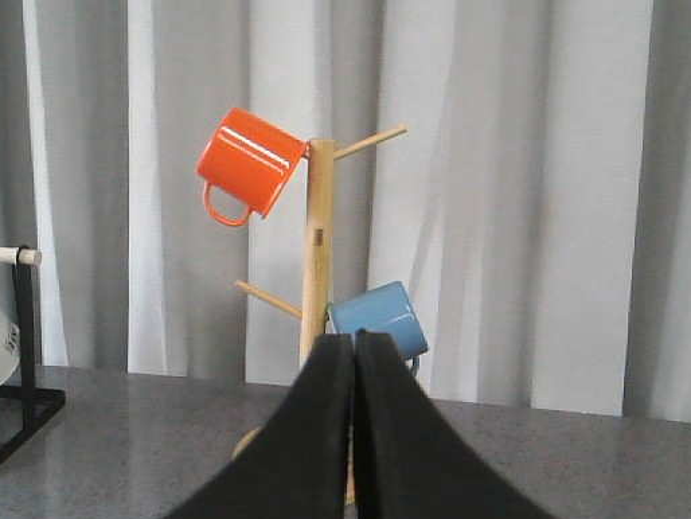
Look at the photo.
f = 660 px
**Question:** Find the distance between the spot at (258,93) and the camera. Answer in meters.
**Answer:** 0.664 metres

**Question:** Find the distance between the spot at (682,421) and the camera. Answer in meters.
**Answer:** 0.714 metres

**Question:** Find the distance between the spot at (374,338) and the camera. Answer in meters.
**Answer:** 0.110 metres

